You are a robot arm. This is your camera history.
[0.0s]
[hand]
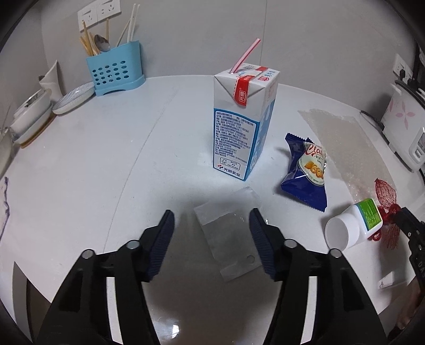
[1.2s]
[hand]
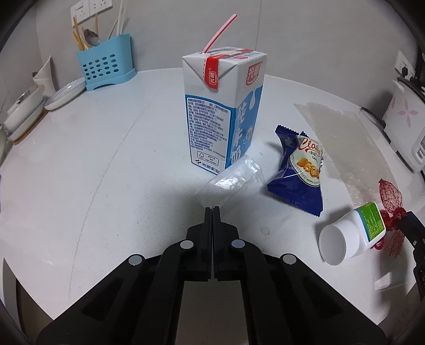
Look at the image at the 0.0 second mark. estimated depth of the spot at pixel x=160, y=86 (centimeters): 35
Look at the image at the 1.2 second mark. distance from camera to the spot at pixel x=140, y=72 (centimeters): 37
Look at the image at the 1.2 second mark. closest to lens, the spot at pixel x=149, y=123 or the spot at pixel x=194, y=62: spot at pixel x=194, y=62
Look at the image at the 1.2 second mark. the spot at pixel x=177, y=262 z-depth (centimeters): 6
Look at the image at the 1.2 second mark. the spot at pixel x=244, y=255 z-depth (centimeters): 7
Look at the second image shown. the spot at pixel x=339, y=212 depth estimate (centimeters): 13
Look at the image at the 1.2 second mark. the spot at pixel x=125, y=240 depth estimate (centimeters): 12
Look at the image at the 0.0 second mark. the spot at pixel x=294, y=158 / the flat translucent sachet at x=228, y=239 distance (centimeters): 12
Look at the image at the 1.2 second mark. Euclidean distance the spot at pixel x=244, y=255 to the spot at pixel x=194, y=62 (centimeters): 11
